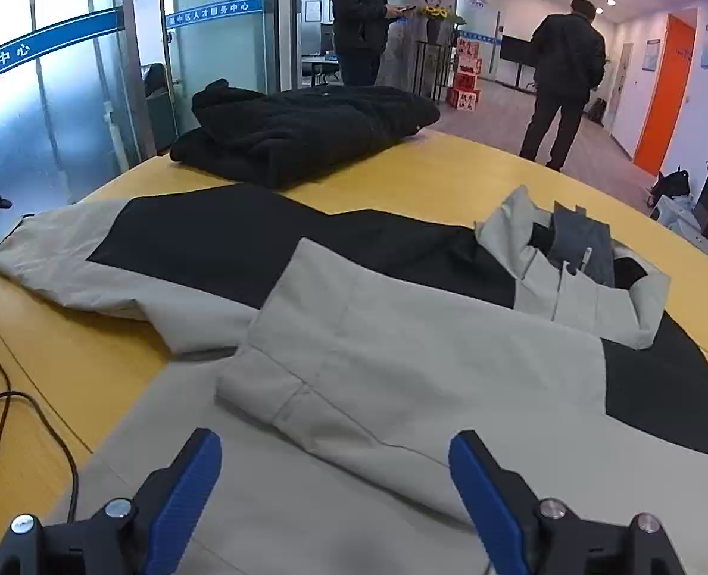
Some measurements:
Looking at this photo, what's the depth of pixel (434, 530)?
6.8 inches
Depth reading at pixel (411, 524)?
6.9 inches
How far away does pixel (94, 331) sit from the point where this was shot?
10.9 inches
